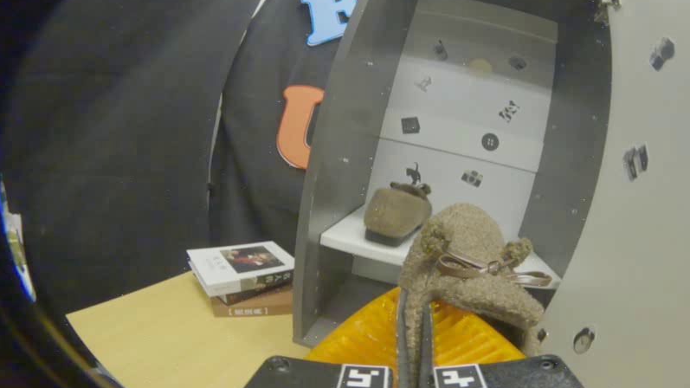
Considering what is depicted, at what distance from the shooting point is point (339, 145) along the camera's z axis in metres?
0.38

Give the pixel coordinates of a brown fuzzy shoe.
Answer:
[471,263]

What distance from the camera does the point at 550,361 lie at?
0.181 feet

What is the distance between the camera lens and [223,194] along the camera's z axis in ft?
3.24

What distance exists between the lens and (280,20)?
89.2cm

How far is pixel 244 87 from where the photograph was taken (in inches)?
36.65

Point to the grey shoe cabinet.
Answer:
(357, 124)

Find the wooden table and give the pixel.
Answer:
(175, 358)

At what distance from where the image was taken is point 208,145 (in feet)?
3.15

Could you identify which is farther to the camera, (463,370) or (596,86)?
(596,86)

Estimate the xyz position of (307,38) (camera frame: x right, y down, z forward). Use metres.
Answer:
(-0.165, -0.621, 0.864)

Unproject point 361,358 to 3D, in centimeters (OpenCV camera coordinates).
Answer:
(0.2, 6.7, 8.5)

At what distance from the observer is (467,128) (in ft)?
1.77

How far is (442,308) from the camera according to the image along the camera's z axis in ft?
0.38

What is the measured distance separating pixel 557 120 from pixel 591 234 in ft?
1.01

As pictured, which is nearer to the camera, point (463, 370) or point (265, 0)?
point (463, 370)

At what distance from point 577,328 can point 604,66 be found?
0.39 m

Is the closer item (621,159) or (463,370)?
(463,370)

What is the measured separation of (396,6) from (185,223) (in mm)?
1012

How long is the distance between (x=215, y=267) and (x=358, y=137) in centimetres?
45.6
